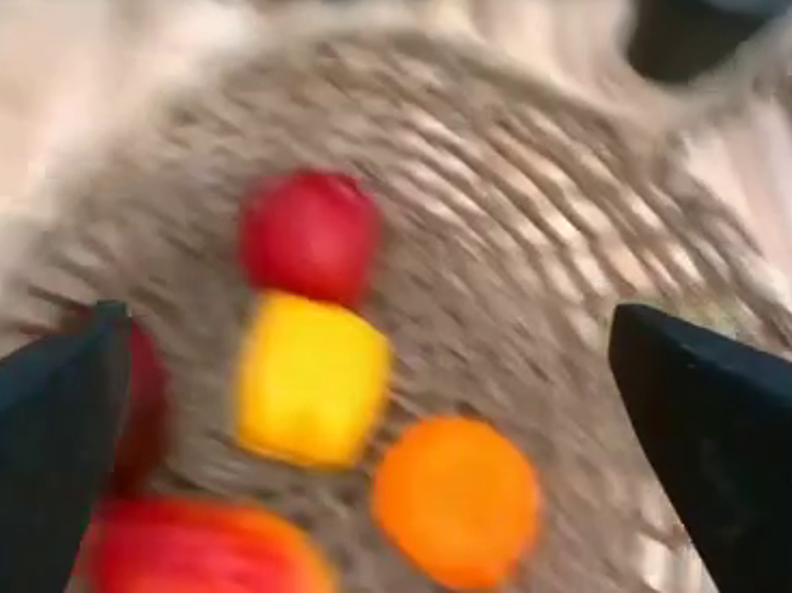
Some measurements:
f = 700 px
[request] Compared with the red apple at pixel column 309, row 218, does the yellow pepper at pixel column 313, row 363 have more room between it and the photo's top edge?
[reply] yes
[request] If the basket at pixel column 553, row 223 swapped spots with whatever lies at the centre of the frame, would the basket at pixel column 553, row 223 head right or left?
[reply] left
